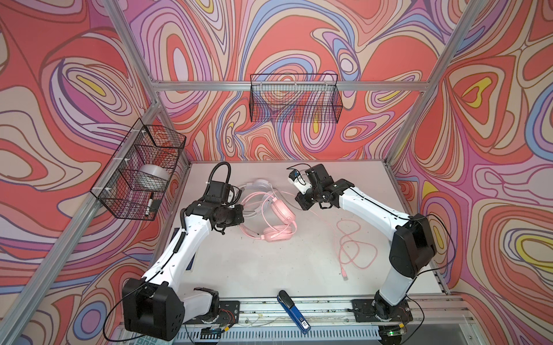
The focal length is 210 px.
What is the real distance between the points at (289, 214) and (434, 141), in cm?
71.3
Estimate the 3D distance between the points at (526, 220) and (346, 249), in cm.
53.6
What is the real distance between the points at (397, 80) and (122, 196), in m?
1.196
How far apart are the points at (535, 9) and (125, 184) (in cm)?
131.1
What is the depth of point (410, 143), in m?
1.093
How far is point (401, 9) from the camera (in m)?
0.758
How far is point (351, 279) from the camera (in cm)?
82.6
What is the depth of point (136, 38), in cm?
79.1
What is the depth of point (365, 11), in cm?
76.7
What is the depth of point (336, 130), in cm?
114.0
